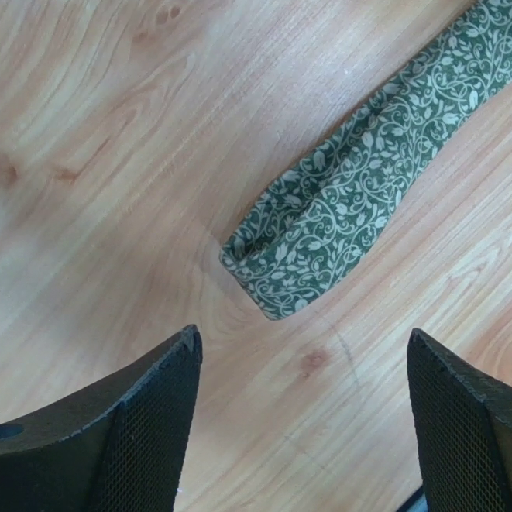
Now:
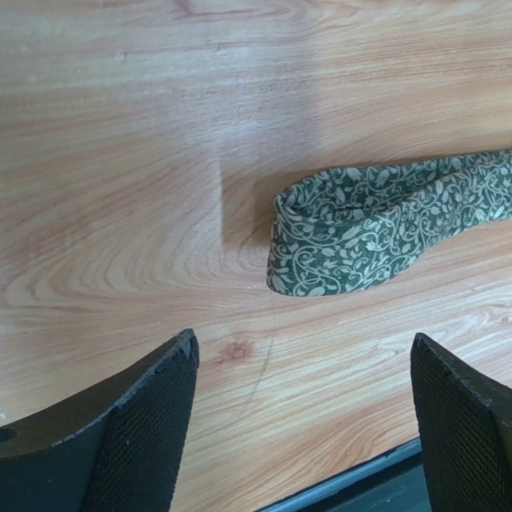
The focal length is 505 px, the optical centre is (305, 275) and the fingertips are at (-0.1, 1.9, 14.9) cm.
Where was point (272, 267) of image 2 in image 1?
[257, 304]
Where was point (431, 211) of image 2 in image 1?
[371, 168]
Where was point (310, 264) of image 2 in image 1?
[273, 291]
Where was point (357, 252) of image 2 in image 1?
[305, 258]
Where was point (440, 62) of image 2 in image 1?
[295, 24]
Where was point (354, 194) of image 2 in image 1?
[304, 191]
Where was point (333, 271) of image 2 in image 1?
[298, 284]
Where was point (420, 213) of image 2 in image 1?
[357, 179]
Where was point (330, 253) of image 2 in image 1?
[280, 275]
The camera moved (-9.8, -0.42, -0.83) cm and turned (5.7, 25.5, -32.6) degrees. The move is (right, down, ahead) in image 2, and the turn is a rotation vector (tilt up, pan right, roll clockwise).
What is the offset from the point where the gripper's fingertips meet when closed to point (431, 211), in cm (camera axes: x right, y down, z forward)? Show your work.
In image 1: (371, 168)
Lens distortion: small
With the camera's turn undone = (371, 168) rotated by (-5.7, -25.5, 32.6) degrees = (188, 205)
Parallax in x = 188 - 431 = -243 px
Pixels from centre = 188 - 305 = -117 px
Depth = (focal length * move right - pixels from centre * move ahead) / parallax = (505 * (-9.8) - (-117) * (-0.83)) / (-243) = (-4949 - 97.11) / (-243) = -5046.11 / (-243) = 20.8 cm
Right of the camera = (x - centre x) * depth / focal length = (431 - 305) * 20.8 / 505 = 5.2 cm
Down from the camera = (y - centre y) * depth / focal length = (211 - 275) * 20.8 / 505 = -2.6 cm
From the fingertips = (right, down, depth) - fingertips = (5.2, -2.6, 20.8) - (-0.1, 1.9, 14.9) = (5.3, -4.5, 5.9) cm
Between the fingers? no
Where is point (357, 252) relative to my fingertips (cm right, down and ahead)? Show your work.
In image 1: (305, 258)
Lens distortion: small
With the camera's turn undone = (305, 258) rotated by (-5.7, -25.5, 32.6) degrees = (73, 242)
Parallax in x = 73 - 357 = -284 px
Pixels from centre = 73 - 305 = -232 px
Depth = (focal length * move right - pixels from centre * move ahead) / parallax = (505 * (-9.8) - (-232) * (-0.83)) / (-284) = (-4949 - 192.56) / (-284) = -5141.56 / (-284) = 18.1 cm
Right of the camera = (x - centre x) * depth / focal length = (357 - 305) * 18.1 / 505 = 1.9 cm
Down from the camera = (y - centre y) * depth / focal length = (252 - 275) * 18.1 / 505 = -0.8 cm
From the fingertips = (right, down, depth) - fingertips = (1.9, -0.8, 18.1) - (-0.1, 1.9, 14.9) = (2.0, -2.7, 3.2) cm
Between the fingers? no
